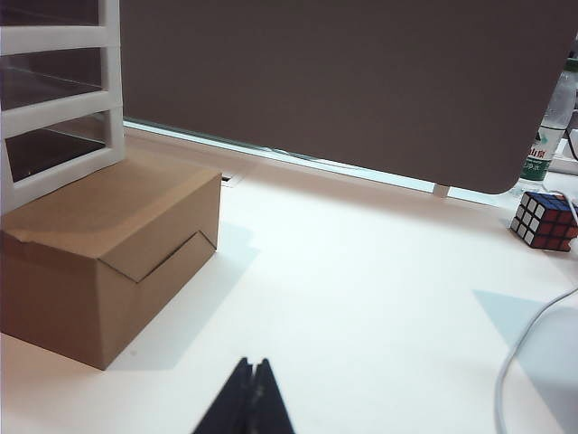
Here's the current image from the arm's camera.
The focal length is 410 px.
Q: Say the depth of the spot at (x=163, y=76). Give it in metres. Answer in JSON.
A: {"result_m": 0.666}
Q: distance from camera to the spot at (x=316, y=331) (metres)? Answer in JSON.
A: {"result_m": 0.346}
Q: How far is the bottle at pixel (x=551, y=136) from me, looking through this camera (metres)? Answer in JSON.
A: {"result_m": 0.679}
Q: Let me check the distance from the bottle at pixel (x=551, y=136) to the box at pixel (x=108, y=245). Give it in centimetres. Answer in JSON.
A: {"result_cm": 70.1}
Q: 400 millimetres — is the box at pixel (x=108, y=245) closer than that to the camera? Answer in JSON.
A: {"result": true}
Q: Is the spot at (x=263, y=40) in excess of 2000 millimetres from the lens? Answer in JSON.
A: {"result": false}
